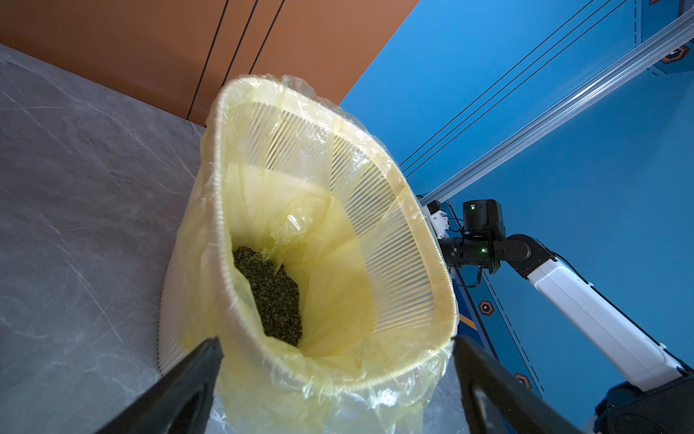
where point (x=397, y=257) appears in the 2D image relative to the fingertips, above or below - above
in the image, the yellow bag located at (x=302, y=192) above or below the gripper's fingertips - above
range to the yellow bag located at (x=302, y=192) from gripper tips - 27.8 centimeters
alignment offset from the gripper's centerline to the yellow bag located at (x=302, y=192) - left: 5.5 centimeters, down: 4.7 centimeters
